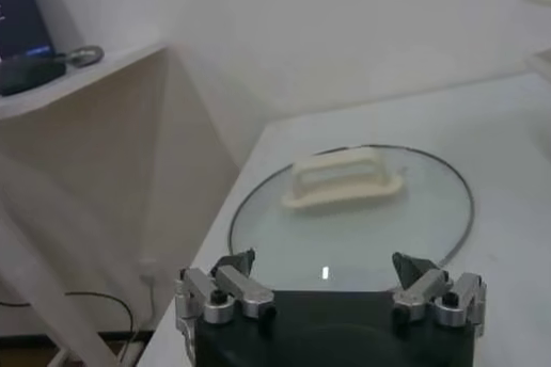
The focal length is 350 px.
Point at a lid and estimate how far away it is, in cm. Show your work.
Pixel: (325, 221)
Endpoints: (234, 218), (472, 218)
Size in the image = 472 - 234 = 238 px
Physical size ≈ 27.8 cm
Depth = focal length * physical size / size in the image = 350 * 27.8 / 238 = 40.9 cm
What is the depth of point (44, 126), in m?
0.849
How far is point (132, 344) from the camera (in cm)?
123.8
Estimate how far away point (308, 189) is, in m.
0.409
